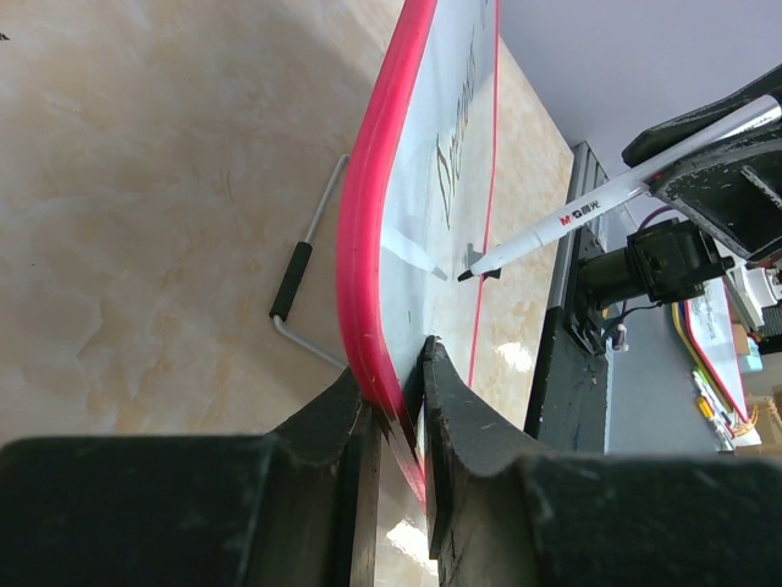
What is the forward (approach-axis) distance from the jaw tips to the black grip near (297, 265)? 0.114 metres.
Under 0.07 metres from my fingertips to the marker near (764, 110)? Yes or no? no
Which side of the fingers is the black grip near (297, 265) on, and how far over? I'd say 0.061 metres left.
